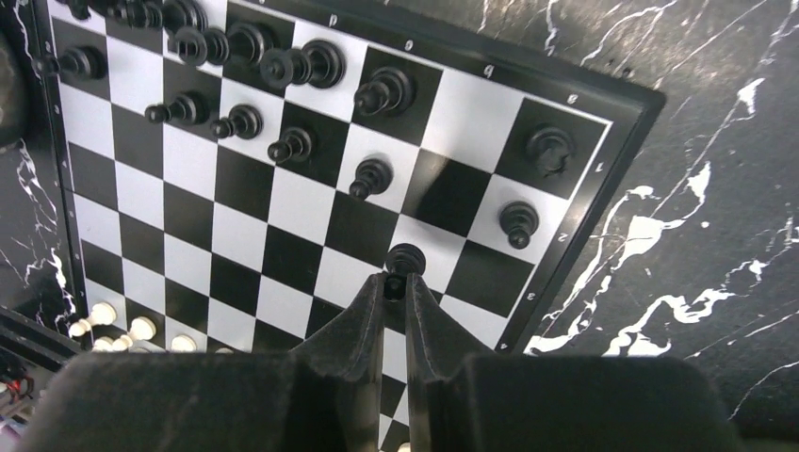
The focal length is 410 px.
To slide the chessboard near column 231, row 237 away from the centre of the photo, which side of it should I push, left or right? Right
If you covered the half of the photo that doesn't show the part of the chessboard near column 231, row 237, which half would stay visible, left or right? Left
